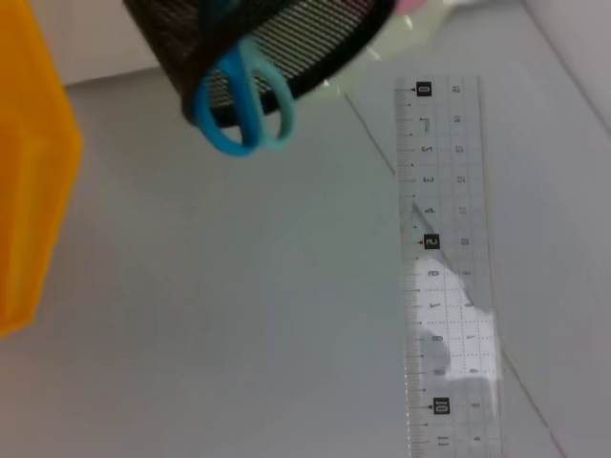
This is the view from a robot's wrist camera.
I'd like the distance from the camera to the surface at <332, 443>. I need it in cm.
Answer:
Somewhere near 35.8 centimetres.
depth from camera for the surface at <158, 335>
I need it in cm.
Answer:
32.2 centimetres.
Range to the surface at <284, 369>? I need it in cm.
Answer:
Its depth is about 35.8 centimetres.
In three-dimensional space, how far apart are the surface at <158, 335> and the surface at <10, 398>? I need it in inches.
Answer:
That's roughly 3.0 inches.
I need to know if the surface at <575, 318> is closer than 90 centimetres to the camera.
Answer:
yes
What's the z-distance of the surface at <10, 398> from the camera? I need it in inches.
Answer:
That's 10.7 inches.
